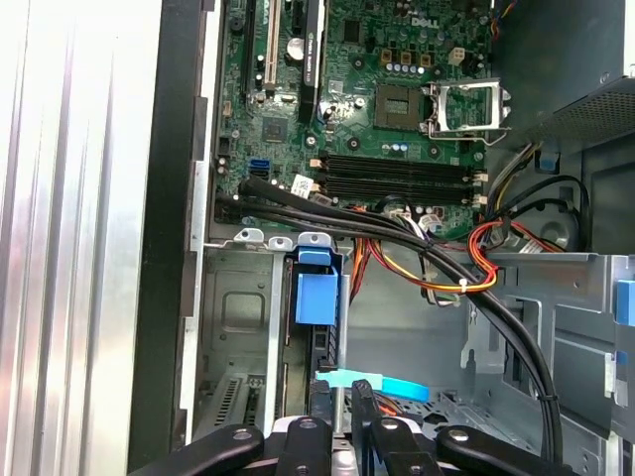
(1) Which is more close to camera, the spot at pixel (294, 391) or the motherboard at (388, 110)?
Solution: The spot at pixel (294, 391).
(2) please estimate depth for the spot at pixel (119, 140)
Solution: 0.352 m.
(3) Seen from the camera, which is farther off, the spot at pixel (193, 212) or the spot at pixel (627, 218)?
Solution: The spot at pixel (627, 218).
